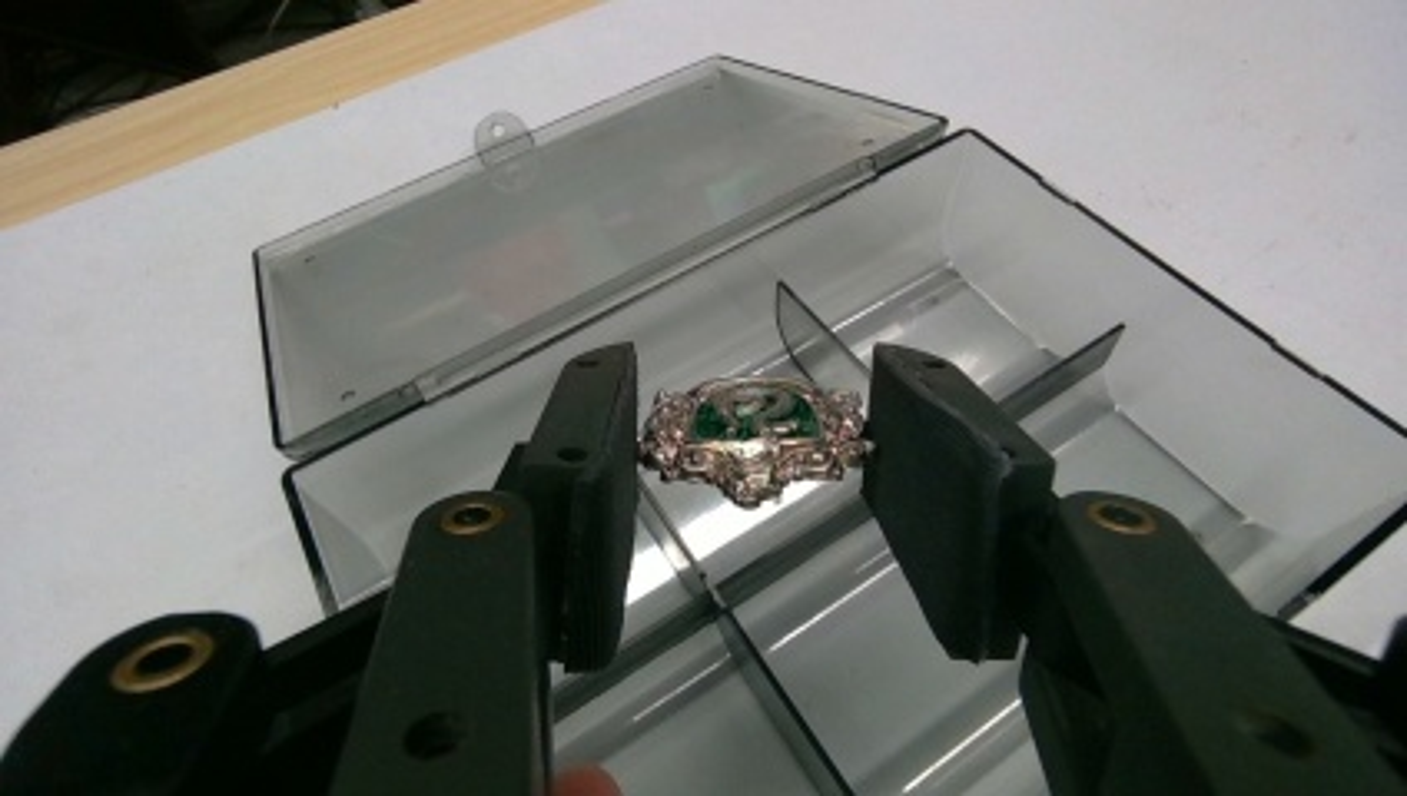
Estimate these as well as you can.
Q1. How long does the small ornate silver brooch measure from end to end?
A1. It's about 1.2 in long.

